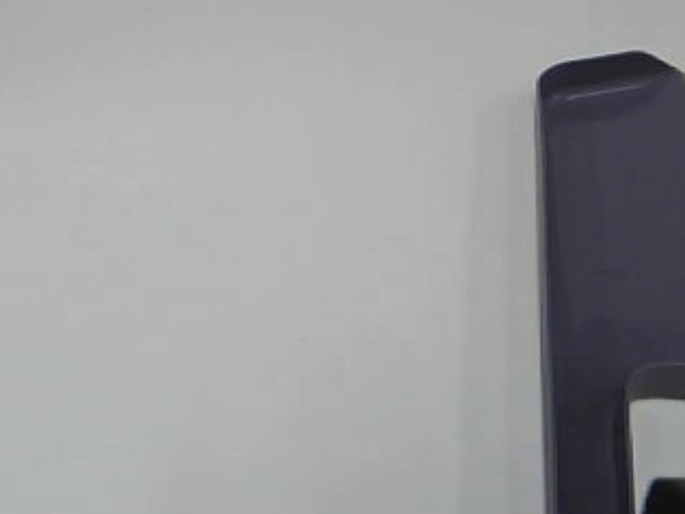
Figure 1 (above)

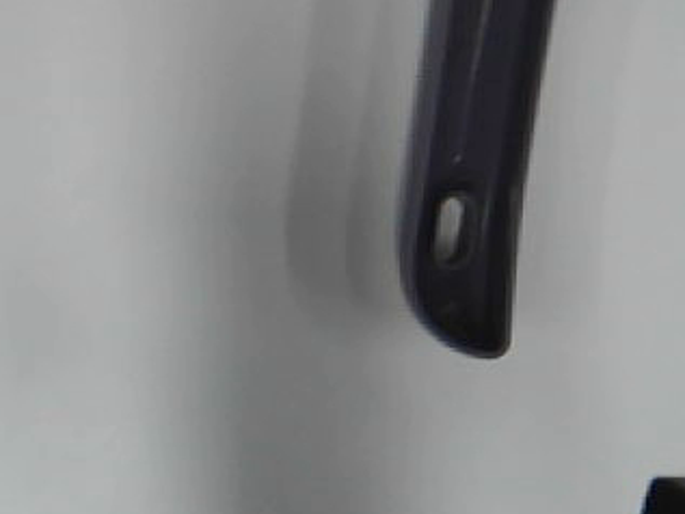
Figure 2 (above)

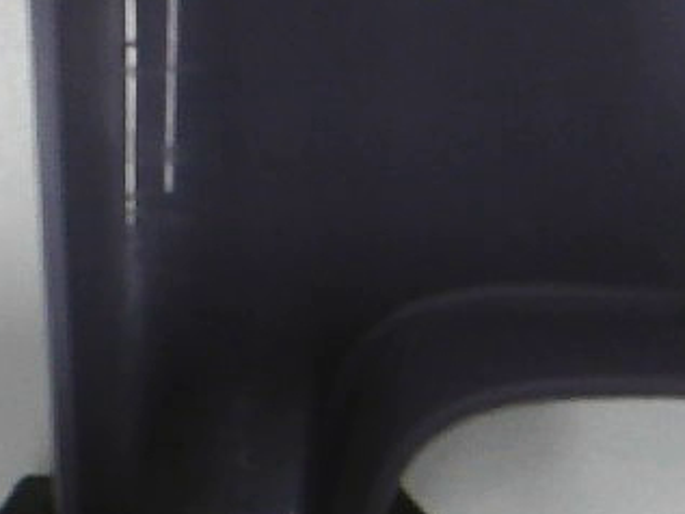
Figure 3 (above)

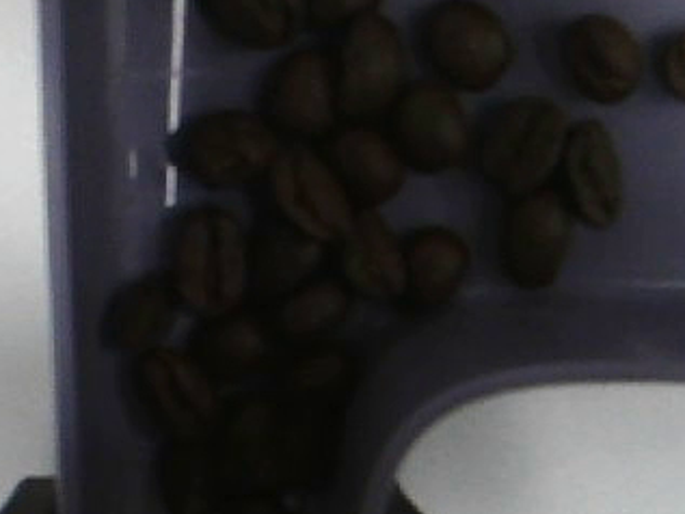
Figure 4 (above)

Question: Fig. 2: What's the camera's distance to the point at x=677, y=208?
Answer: roughly 33.9 cm

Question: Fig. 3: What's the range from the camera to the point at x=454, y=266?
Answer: roughly 14.0 cm

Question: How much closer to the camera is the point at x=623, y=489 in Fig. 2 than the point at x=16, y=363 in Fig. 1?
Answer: 13.5 cm

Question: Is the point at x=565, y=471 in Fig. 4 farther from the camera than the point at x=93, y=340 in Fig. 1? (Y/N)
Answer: N

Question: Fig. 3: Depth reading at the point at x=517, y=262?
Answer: roughly 14.1 cm

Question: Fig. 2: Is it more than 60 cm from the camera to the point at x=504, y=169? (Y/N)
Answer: N

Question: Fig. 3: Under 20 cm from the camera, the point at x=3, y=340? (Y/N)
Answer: Y

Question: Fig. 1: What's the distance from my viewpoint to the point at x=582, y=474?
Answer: roughly 42.8 cm

